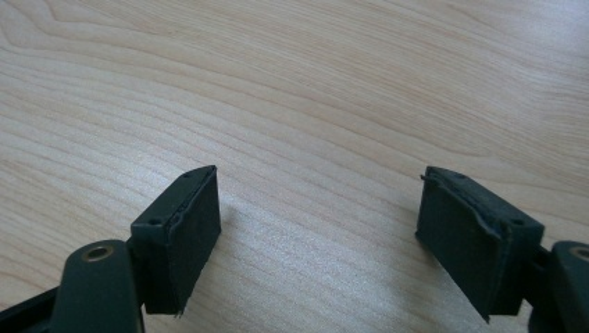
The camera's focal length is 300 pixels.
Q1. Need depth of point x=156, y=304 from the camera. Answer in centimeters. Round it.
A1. 7 centimetres

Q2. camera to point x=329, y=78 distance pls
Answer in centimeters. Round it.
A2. 14 centimetres

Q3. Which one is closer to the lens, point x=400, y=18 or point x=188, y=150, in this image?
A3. point x=188, y=150

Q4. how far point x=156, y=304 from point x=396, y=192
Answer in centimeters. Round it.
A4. 9 centimetres

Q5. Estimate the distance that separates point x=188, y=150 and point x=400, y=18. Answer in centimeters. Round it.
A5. 13 centimetres

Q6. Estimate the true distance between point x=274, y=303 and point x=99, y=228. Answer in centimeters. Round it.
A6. 7 centimetres

